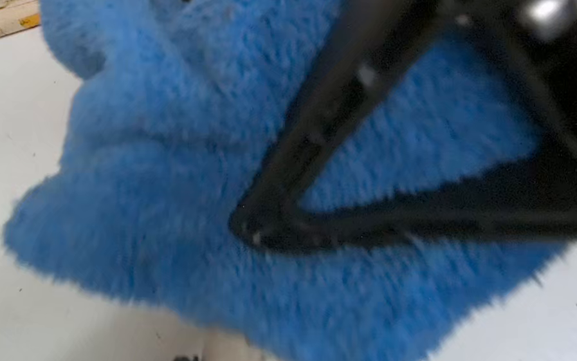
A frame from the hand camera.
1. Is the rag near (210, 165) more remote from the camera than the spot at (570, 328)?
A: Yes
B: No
B
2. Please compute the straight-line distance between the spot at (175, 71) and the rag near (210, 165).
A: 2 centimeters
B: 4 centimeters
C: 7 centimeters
A
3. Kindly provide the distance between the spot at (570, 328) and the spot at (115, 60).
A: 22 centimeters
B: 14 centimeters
A
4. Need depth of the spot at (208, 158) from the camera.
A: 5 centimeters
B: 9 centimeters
B
